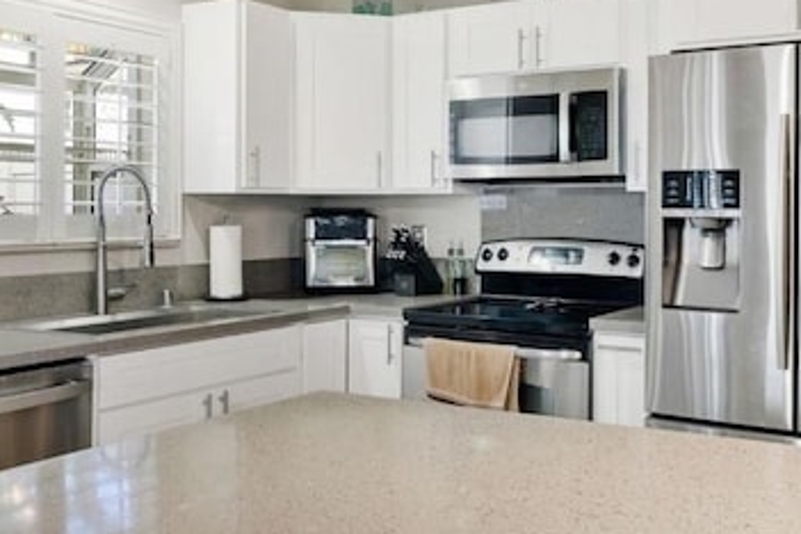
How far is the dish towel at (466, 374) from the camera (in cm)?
334.8
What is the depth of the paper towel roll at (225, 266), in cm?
384.2
